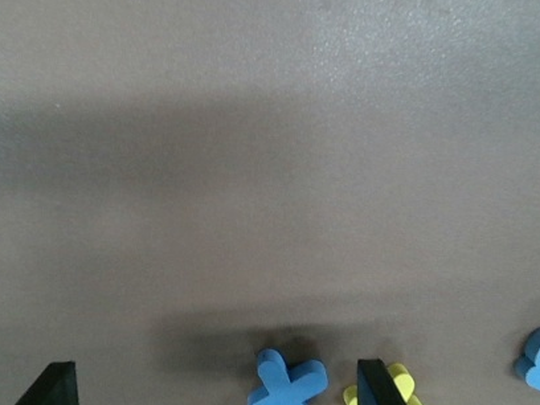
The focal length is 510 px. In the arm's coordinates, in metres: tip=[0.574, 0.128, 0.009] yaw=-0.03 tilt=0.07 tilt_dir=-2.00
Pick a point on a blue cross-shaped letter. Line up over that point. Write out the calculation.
Blue cross-shaped letter: at (287, 391)
Going straight down, the gripper lands at: (220, 351)
Offset right in the image ≈ 0.023 m
Offset up in the image ≈ -0.011 m
Image right, in the arm's axes = (cos(yaw), sin(yaw)) = (cos(-0.03), sin(-0.03)) = (1.000, -0.030)
Image up, in the arm's axes = (-sin(yaw), cos(yaw)) = (0.030, 1.000)
Move = offset right × image right + offset up × image up = 0.023 × (1.000, -0.030) + (-0.011) × (0.030, 1.000) = (0.023, -0.012) m
Goal = tip + move = (0.574, 0.128) + (0.023, -0.012) = (0.597, 0.116) m
Length of the move = √(0.023² + (-0.012)²) = 0.026 m
Lined up to begin with (within 0.02 m)? 0.026 ≥ 0.02, so no
